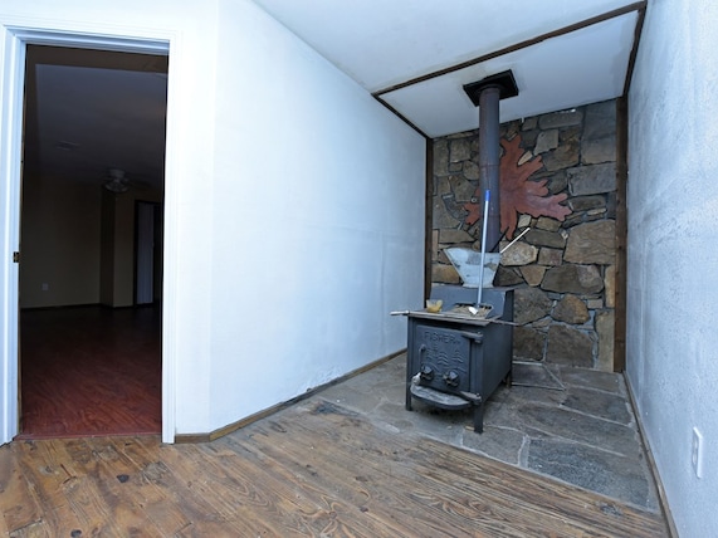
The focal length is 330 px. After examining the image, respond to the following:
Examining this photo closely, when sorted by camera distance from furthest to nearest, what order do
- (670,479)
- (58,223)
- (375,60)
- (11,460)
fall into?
(58,223) → (375,60) → (11,460) → (670,479)

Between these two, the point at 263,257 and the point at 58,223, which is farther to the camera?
the point at 58,223

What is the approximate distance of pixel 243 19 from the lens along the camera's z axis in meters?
1.83

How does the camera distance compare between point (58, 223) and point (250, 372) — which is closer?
point (250, 372)

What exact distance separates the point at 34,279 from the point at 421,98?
7031 mm

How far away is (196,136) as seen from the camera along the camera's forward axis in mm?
1689

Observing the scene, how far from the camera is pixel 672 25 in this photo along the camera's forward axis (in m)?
1.37

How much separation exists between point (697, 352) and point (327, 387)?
6.62ft

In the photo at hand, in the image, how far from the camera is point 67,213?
6.09 meters

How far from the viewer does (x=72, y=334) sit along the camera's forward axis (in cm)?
396

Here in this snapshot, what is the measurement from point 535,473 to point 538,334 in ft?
6.30

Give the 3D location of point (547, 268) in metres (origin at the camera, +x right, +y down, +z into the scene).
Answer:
(1.77, -0.01, 3.12)

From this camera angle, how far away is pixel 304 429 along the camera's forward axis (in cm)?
187

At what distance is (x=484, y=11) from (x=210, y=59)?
1.55 m

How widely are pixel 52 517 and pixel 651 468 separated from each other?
2.43m

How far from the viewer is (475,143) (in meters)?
3.51

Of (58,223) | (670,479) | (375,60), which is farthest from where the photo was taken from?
(58,223)

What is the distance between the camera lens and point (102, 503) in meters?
1.26

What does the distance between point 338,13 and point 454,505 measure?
254 cm

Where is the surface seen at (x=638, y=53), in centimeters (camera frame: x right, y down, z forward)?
(182, -141, 217)

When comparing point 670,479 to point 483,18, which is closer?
point 670,479

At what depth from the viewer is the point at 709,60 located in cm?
95

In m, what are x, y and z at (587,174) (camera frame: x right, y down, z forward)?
(2.03, -0.84, 2.95)
